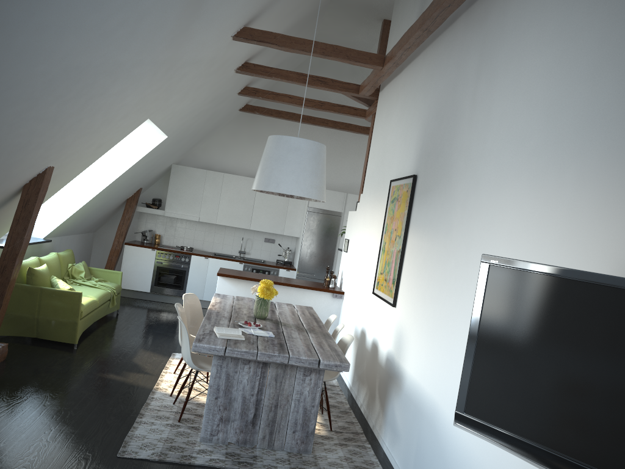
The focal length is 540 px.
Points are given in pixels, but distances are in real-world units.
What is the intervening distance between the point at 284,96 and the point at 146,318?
3.88 m

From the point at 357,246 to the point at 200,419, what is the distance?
3.12 meters

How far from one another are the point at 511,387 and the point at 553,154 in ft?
4.29

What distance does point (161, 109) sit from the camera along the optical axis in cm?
600

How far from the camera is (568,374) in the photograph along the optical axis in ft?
5.54

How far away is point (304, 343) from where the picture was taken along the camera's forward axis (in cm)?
432

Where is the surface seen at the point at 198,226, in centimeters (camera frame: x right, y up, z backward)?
(-210, 15, -991)

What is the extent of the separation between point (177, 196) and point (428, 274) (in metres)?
6.28

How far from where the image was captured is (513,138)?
307 cm

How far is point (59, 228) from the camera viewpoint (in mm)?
7453

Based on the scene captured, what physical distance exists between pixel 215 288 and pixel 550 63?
24.0 feet

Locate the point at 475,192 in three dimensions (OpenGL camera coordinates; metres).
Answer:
(1.04, 0.27, -3.46)

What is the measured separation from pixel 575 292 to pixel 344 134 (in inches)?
343

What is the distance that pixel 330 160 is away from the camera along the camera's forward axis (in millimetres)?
10150

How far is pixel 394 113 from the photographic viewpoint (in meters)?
5.99

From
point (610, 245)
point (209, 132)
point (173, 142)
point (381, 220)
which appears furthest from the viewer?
point (209, 132)

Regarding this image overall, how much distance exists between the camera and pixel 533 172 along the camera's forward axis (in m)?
2.79

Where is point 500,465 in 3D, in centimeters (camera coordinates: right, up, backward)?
(92, -113, -264)

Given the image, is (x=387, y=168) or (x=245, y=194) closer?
(x=387, y=168)

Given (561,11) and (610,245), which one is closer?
(610,245)

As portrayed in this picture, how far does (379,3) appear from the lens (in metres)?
7.20

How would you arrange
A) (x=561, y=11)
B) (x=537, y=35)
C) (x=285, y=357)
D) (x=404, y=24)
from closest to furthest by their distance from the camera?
1. (x=561, y=11)
2. (x=537, y=35)
3. (x=285, y=357)
4. (x=404, y=24)

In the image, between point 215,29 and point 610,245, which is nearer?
point 610,245
